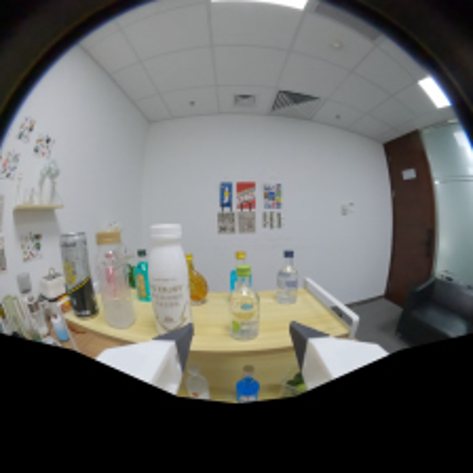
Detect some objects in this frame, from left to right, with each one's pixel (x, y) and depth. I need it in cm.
- clear bottle with tan cap: [112, 271]; 20.5 cm
- blue liquid bottle: [142, 286]; 31.0 cm
- white plastic bottle: [169, 284]; 20.0 cm
- clear glass bottle: [195, 381]; 22.7 cm
- clear glass bottle: [197, 286]; 31.8 cm
- clear glass bottle: [239, 258]; 31.9 cm
- clear glass bottle: [243, 303]; 21.2 cm
- clear glass bottle: [248, 387]; 22.5 cm
- clear glass bottle: [288, 277]; 31.3 cm

